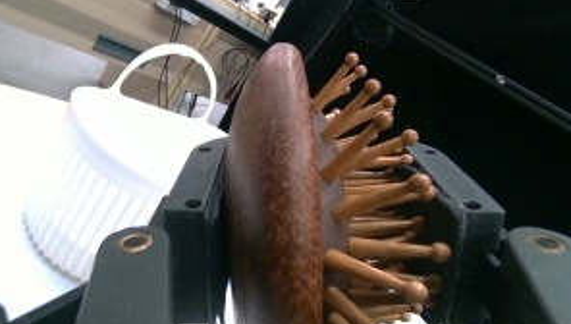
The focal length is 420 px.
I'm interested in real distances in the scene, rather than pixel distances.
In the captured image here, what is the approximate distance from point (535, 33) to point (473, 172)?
1.453 feet

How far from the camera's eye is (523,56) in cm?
124.1

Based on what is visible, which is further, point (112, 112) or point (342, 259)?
point (112, 112)

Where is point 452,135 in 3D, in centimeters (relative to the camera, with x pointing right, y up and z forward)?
(53.5, 8.5, 136.1)

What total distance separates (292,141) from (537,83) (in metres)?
1.351

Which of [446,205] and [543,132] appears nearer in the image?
[446,205]

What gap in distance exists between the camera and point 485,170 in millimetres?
1283

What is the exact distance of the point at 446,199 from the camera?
0.284ft

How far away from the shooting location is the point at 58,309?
0.067 meters

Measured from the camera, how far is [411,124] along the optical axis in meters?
1.467

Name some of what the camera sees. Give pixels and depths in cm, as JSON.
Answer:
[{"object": "brush", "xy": [278, 199], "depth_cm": 7.2}]

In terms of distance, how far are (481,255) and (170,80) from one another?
67.54 inches

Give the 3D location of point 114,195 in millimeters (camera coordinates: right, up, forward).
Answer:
(-104, -21, 252)

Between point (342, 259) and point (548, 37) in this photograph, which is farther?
point (548, 37)

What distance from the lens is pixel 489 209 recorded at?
0.266 ft

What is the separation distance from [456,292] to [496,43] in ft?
4.661

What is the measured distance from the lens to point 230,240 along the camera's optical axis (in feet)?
0.273

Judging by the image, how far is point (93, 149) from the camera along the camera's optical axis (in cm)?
24.5
